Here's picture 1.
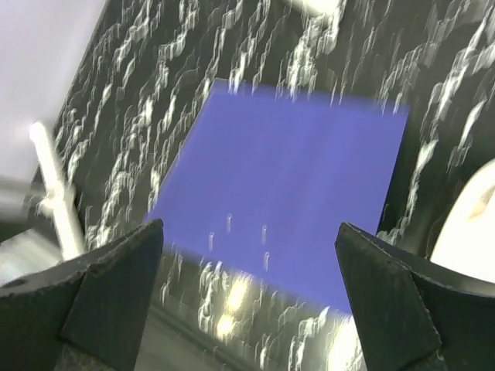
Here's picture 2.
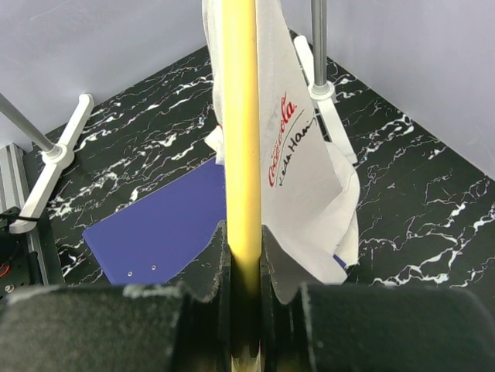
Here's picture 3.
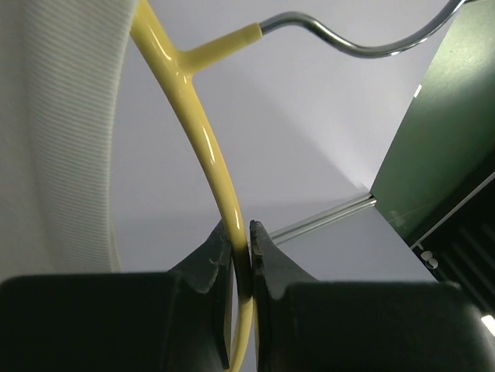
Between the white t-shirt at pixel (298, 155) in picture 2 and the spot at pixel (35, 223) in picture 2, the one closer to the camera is the white t-shirt at pixel (298, 155) in picture 2.
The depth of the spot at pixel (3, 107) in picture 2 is 538 mm.
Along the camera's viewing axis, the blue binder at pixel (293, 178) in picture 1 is 404 mm out.
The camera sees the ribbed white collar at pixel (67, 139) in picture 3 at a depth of 83 mm.
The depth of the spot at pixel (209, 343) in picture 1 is 470 mm.
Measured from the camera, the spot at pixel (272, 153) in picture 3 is 553 mm away.
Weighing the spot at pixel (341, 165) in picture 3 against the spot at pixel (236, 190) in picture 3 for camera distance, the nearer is the spot at pixel (236, 190) in picture 3.
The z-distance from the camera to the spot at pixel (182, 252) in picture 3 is 667 mm.
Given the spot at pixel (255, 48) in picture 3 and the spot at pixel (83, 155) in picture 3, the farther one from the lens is the spot at pixel (255, 48) in picture 3.
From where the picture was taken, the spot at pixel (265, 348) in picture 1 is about 437 mm away.
